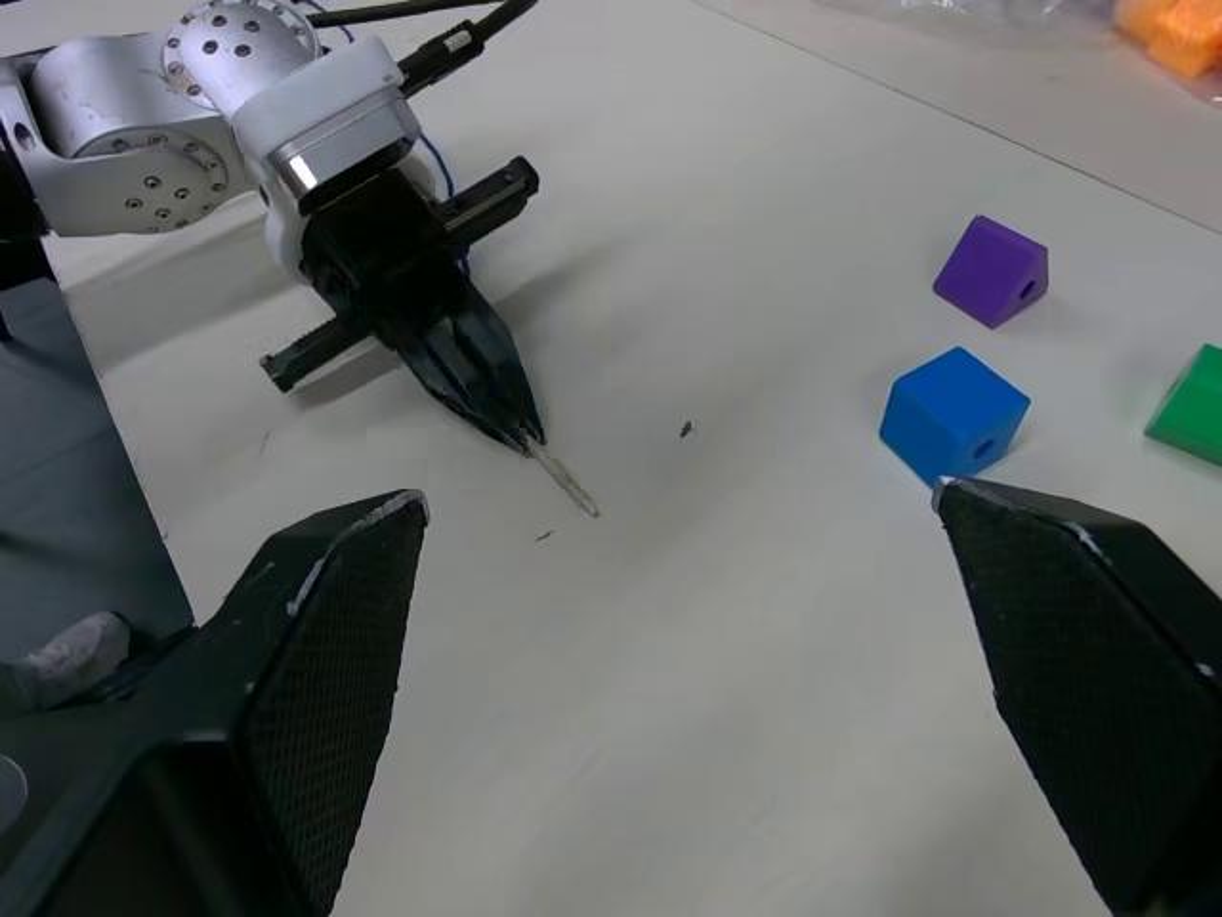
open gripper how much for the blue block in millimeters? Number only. 38
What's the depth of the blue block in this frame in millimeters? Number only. 222
